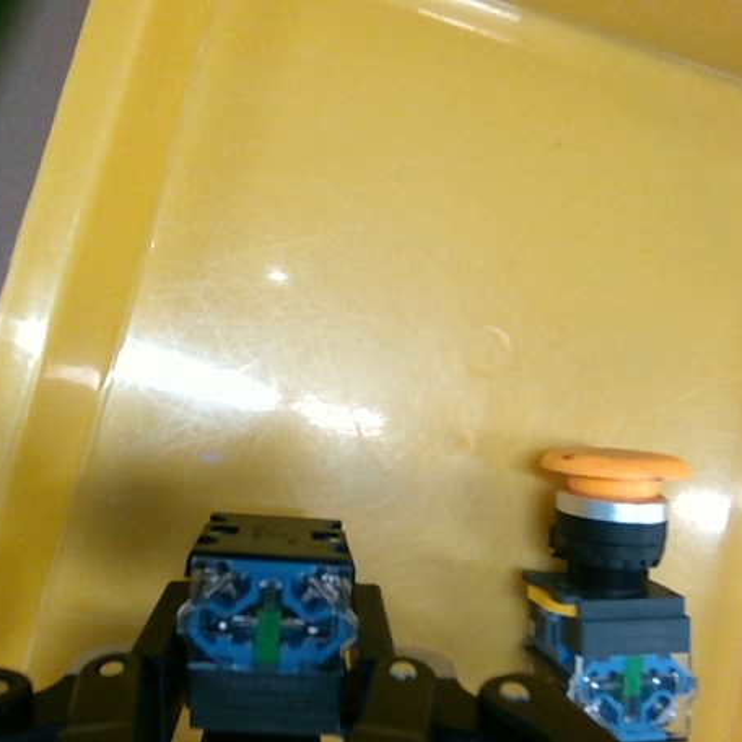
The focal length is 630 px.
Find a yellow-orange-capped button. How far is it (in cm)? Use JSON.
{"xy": [601, 472], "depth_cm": 17.3}
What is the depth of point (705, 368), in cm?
20.8
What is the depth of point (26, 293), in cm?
15.1
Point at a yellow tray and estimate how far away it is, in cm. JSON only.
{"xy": [352, 256], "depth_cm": 19.2}
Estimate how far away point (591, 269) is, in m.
0.204
